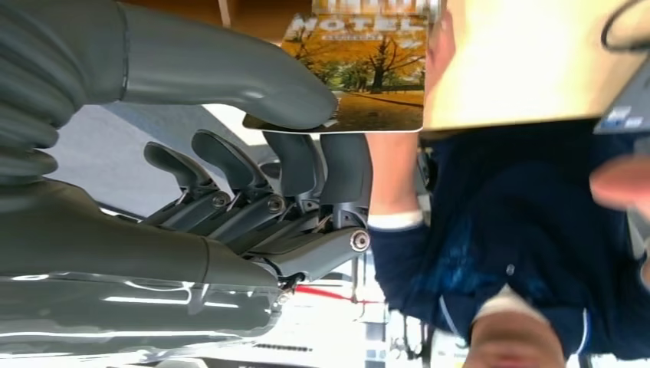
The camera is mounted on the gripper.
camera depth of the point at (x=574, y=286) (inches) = 20.0
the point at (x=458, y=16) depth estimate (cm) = 32.7
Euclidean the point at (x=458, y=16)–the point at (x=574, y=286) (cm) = 43.6
